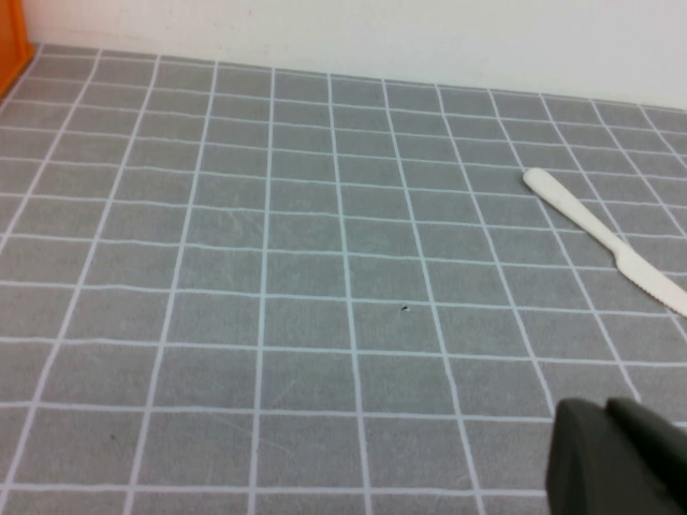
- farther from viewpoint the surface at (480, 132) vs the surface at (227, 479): The surface at (480, 132).
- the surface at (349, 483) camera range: 290 millimeters.
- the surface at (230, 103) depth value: 519 millimeters.
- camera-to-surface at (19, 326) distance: 328 millimeters.
